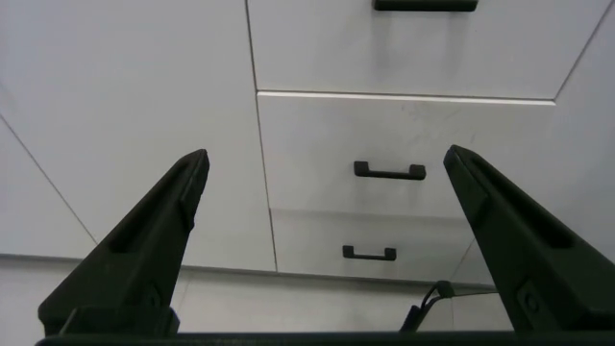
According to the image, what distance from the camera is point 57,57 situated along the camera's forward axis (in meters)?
0.390

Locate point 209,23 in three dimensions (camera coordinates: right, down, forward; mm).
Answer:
(-109, -172, 351)

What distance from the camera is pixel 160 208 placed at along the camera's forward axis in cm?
9.6

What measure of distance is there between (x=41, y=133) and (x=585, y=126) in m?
0.765

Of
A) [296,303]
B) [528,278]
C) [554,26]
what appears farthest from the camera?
[296,303]

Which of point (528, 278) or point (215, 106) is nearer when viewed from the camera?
point (528, 278)

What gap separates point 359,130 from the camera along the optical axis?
423mm

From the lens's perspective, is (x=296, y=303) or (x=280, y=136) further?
(x=296, y=303)

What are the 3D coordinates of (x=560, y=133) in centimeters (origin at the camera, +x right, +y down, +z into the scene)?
(33.9, -5.9, 41.4)

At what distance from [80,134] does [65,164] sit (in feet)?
0.265

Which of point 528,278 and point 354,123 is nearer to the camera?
point 528,278

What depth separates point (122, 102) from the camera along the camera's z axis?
42.4cm

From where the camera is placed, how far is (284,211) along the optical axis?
0.536 m

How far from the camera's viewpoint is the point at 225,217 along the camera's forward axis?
55.7 centimetres

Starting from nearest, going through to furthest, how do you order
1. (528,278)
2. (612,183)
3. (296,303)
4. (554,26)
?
(528,278), (554,26), (612,183), (296,303)

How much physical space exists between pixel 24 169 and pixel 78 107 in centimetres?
19.4

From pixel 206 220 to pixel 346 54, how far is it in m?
0.374

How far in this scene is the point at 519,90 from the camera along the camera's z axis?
381mm

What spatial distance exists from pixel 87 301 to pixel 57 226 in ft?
2.317

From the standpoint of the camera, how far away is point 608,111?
39.3 centimetres

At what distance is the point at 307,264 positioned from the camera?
0.632 m

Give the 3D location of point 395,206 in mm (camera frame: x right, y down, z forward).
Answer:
(145, 47, 508)

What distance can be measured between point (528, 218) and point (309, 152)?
0.369 metres
